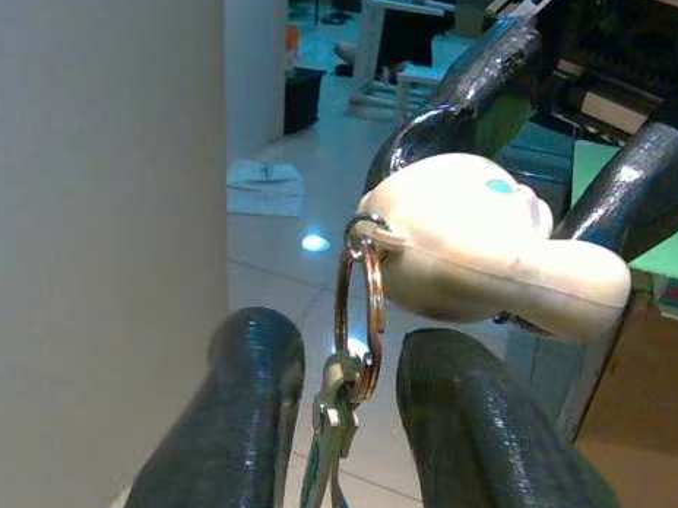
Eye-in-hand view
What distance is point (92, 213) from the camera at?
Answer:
630 millimeters
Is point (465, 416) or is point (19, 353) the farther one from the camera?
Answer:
point (19, 353)
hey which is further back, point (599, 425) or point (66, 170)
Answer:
point (599, 425)
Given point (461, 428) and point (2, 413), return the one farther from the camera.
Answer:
point (2, 413)
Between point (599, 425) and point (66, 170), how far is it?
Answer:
690 millimeters
